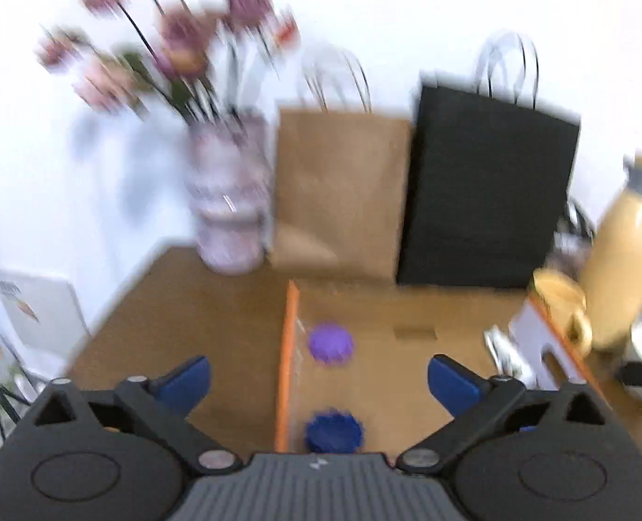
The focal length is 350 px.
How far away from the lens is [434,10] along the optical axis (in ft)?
1.409

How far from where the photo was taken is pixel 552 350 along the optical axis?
361mm

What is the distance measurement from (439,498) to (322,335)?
1.214ft

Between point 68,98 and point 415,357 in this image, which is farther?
point 68,98

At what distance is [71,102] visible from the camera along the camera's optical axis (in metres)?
0.519

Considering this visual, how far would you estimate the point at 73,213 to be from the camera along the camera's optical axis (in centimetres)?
64.4

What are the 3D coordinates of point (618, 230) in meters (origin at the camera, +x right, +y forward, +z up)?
(0.450, 0.380, 0.051)

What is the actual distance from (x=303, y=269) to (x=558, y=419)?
518 mm

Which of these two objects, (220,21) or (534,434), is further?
(220,21)

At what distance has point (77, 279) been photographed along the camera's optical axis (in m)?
0.735

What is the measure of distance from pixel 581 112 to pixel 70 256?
116.8 centimetres

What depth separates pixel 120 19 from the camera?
1.441 ft

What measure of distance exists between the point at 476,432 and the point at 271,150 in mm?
544

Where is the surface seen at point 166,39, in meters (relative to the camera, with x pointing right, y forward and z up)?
(-0.166, 0.295, 0.242)

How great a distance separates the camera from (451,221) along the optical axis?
49.3 cm

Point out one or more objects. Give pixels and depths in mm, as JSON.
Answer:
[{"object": "dark blue ribbed cap", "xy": [334, 431], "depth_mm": 294}, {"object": "purple cap", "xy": [330, 342], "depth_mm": 404}]

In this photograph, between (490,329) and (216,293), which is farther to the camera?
(216,293)

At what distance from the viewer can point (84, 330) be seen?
81.2 cm
